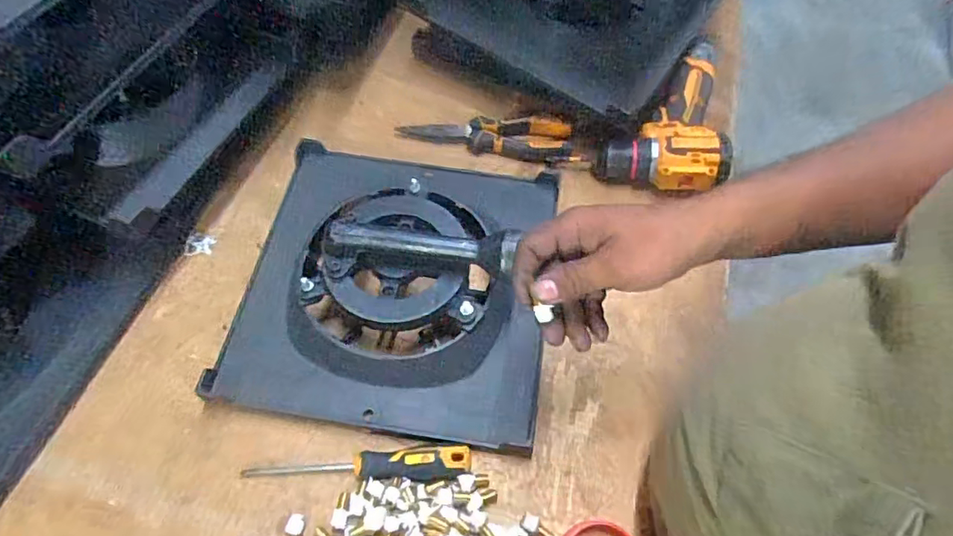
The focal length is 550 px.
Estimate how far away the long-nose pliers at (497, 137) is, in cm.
65.7
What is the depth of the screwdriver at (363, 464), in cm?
46.7
